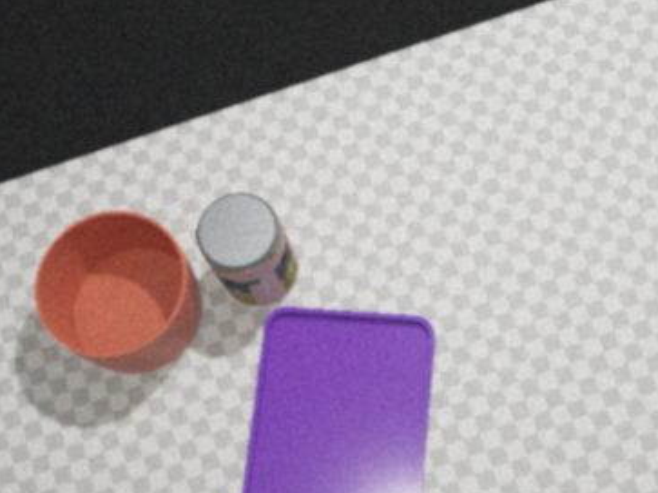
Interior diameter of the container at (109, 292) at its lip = 0.13 meters
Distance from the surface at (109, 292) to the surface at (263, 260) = 0.20 meters
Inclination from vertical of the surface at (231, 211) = 90 degrees
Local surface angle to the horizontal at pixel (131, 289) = 0 degrees
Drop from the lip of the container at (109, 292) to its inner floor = 0.08 meters
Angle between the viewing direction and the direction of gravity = 21 degrees
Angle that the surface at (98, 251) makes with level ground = 84 degrees
